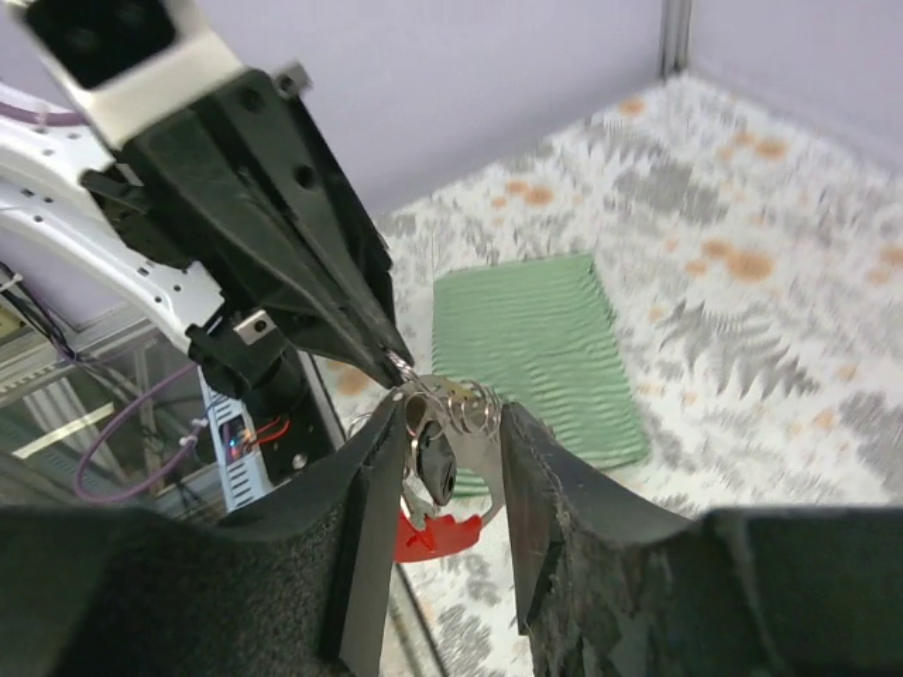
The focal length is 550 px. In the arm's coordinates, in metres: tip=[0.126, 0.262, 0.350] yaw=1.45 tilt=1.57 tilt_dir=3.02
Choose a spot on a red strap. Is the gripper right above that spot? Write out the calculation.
Red strap: at (446, 536)
Going straight down, the gripper lands at: (557, 659)
Gap right in the image ≈ -0.029 m
Gap up in the image ≈ 0.011 m
Image right, in the arm's axes = (cos(yaw), sin(yaw)) = (cos(1.45), sin(1.45)) = (0.121, 0.993)
Image up, in the arm's axes = (-sin(yaw), cos(yaw)) = (-0.993, 0.121)
Move = gap right × image right + gap up × image up = -0.029 × (0.121, 0.993) + 0.011 × (-0.993, 0.121) = (-0.014, -0.027) m
Target = tip + move = (0.126, 0.262) + (-0.014, -0.027) = (0.112, 0.235) m
Length of the move = √((-0.014)² + (-0.027)²) = 0.030 m
Lined up (within 0.02 m)? 0.030 ≥ 0.02, so no
